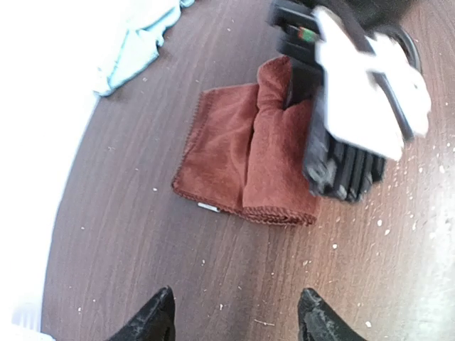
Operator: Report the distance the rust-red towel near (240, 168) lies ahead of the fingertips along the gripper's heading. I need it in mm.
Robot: 148 mm
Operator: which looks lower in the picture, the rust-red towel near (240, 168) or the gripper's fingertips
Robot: the gripper's fingertips
